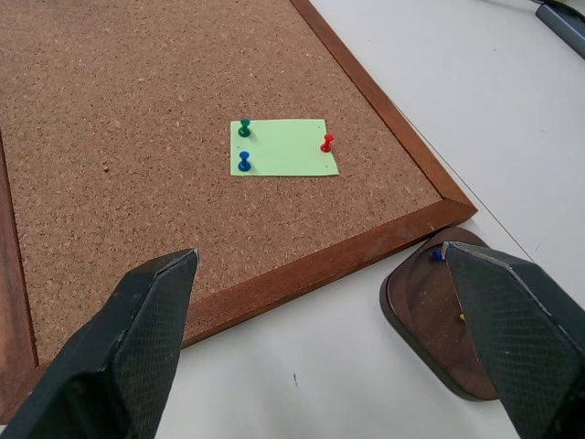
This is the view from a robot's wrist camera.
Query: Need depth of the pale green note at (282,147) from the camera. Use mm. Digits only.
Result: 255
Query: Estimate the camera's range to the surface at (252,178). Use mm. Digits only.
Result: 239
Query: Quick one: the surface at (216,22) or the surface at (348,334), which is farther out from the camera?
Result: surface at (216,22)
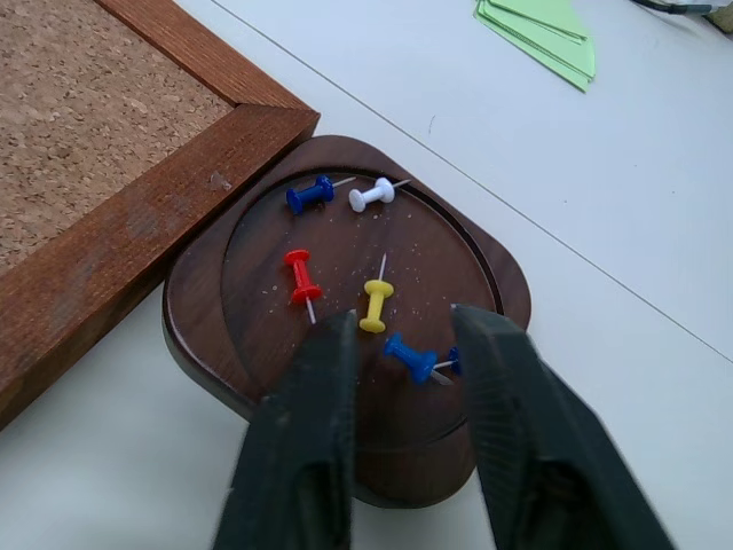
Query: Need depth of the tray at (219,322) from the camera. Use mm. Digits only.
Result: 111
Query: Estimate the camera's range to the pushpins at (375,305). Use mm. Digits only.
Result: 134
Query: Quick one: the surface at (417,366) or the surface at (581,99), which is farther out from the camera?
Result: surface at (581,99)
